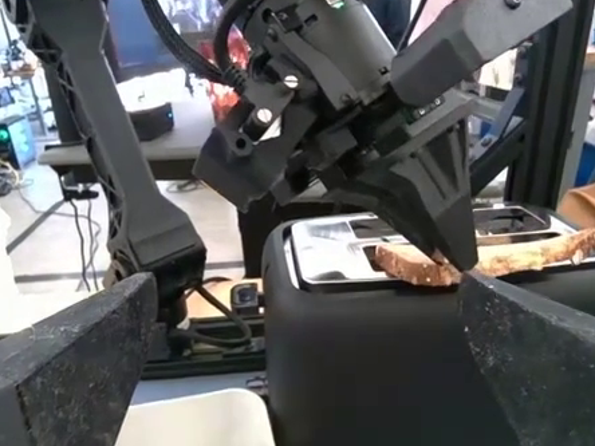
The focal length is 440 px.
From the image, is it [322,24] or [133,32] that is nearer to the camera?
[322,24]

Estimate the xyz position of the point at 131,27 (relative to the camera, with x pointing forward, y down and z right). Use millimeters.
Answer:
(613, -284, -241)

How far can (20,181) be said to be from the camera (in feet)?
12.06

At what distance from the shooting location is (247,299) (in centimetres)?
48.5

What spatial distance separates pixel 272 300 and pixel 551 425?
197mm

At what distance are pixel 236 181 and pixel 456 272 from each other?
13.2cm

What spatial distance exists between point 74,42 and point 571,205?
1170 mm

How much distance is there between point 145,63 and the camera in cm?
64.5

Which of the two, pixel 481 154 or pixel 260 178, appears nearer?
pixel 260 178

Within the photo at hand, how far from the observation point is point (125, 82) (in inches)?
24.34

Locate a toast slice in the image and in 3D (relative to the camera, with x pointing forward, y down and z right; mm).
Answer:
[513, 255], at (253, 18, 123)

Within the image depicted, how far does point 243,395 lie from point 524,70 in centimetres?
33.4

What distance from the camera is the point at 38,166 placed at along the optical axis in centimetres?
408.0

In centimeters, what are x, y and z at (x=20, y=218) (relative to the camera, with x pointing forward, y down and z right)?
(295.3, -2.8, -196.4)

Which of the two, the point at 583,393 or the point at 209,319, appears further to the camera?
the point at 209,319

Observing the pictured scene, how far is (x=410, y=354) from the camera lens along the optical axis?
257 mm

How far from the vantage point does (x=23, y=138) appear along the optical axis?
4.14 m

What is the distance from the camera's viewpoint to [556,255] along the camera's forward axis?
0.26 metres
